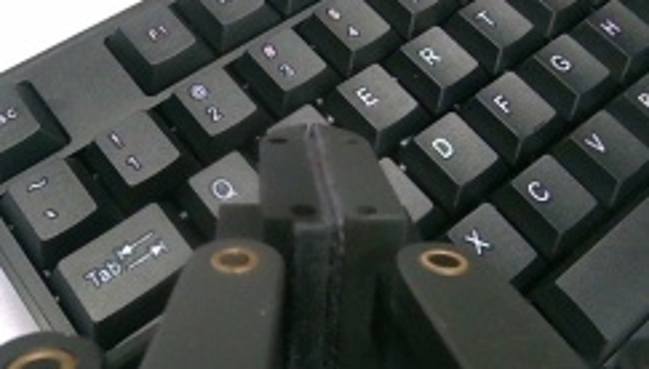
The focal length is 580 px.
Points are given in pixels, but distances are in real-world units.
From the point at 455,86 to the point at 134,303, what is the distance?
8.1 cm

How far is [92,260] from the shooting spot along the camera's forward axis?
10.0 cm

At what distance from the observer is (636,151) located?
12.9 cm

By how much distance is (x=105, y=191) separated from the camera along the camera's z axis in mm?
111

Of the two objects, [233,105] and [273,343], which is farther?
[233,105]

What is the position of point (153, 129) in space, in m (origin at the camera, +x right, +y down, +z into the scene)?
(-0.034, -0.011, 0.114)

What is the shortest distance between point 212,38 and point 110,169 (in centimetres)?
4.0

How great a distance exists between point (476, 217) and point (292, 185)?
44 mm

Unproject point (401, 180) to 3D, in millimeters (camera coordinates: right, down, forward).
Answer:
(15, -1, 116)

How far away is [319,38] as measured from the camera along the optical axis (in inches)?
5.29

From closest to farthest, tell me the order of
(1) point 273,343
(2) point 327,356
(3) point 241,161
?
(1) point 273,343
(2) point 327,356
(3) point 241,161

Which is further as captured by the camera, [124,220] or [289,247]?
[124,220]

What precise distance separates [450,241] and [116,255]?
62mm

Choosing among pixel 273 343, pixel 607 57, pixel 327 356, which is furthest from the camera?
pixel 607 57

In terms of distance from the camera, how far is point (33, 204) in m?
0.103

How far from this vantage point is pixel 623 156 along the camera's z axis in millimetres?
128

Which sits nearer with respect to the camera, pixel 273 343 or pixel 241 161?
pixel 273 343

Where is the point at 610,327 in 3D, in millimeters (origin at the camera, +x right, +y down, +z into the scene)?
(52, 26, 110)

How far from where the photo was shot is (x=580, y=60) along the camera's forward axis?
13.8cm

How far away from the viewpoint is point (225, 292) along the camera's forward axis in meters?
0.069

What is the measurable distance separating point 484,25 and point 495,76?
0.47 inches

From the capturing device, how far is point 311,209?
83 millimetres
